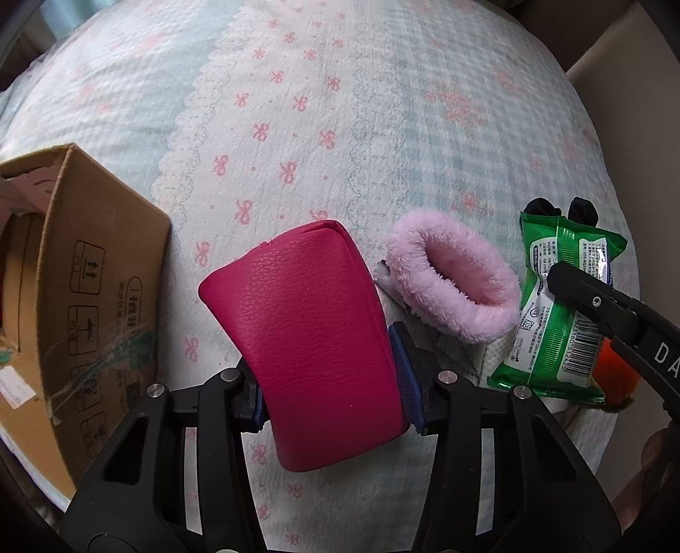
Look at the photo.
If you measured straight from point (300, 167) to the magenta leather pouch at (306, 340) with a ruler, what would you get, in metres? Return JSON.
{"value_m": 0.117}
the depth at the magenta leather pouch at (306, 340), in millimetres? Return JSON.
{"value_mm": 84}
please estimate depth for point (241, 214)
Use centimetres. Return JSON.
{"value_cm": 15.3}
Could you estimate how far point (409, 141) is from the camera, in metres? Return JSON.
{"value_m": 0.173}
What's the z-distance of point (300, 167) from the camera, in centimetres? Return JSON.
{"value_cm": 16.1}
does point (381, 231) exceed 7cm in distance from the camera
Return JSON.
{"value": true}
